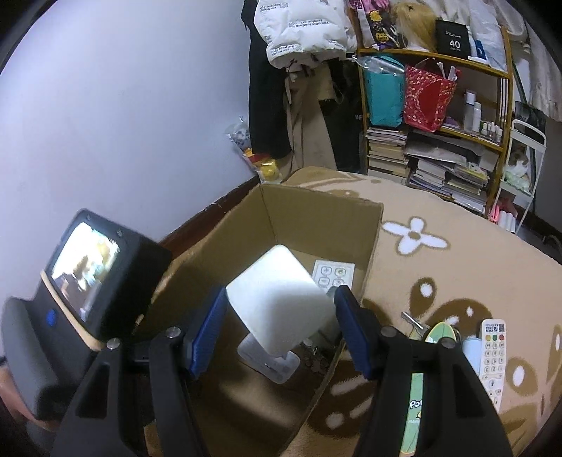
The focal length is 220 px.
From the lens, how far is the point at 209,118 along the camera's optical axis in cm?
91.2

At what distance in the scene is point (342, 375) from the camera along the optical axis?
0.172m

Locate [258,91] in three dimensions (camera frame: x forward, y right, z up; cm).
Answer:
(79.0, -9.8, 61.2)

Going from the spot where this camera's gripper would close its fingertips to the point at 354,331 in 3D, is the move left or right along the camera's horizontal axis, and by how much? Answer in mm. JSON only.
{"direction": "right", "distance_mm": 30}

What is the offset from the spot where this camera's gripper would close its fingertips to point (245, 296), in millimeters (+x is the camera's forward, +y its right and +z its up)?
(-17, -20, 2)

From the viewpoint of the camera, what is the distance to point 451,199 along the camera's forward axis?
757 mm

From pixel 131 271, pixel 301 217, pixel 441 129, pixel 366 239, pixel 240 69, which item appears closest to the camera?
pixel 131 271

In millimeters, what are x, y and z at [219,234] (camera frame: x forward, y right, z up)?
(204, -60, -2)

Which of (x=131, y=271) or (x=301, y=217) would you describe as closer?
(x=131, y=271)

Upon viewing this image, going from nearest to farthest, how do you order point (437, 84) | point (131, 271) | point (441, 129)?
1. point (131, 271)
2. point (437, 84)
3. point (441, 129)

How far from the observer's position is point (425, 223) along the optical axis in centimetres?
29.3

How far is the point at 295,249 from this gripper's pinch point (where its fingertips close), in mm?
167

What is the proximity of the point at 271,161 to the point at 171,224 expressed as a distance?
597 mm

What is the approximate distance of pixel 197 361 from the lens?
0.210ft

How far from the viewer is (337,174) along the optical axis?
476 mm

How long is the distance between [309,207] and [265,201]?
5.5 cm

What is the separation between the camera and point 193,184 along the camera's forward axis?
39.75 inches

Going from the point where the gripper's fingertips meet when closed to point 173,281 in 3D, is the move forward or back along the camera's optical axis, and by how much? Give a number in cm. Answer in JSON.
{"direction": "forward", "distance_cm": 3.7}

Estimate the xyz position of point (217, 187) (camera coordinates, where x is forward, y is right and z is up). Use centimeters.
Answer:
(112.5, -34.4, 24.8)

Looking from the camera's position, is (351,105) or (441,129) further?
(351,105)

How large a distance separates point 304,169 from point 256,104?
52.3cm

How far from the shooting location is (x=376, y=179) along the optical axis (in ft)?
1.385

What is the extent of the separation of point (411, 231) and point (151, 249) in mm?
325

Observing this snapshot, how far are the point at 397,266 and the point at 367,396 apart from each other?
162mm

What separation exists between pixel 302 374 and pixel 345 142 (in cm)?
103.0

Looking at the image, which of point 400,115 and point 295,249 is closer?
point 295,249

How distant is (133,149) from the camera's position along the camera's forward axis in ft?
2.393
